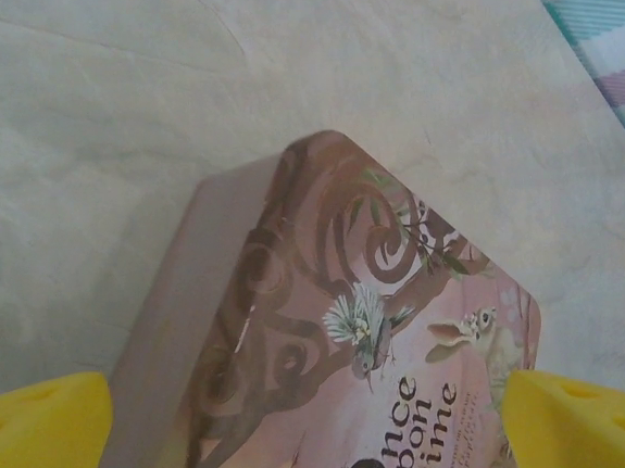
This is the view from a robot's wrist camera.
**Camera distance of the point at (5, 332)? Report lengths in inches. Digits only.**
5.9

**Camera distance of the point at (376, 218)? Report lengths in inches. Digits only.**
6.0

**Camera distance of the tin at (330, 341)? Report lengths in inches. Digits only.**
5.3

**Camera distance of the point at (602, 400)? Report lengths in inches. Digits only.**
3.0

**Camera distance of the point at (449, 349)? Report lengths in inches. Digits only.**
7.1

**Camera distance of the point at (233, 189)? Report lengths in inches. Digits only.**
6.4

